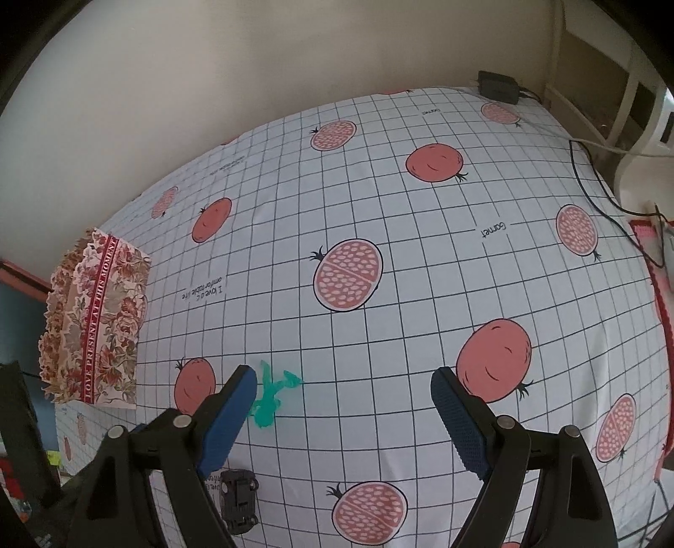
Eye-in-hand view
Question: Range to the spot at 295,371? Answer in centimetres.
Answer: Depth: 22.5 centimetres.

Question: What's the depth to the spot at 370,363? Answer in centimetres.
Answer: About 21.1 centimetres from the camera.

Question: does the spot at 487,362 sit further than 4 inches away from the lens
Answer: Yes.

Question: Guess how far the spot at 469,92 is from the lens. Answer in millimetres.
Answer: Roughly 317 millimetres from the viewpoint.

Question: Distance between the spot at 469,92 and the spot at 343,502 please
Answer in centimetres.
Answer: 61.1 centimetres

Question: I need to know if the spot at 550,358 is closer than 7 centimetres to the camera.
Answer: No.

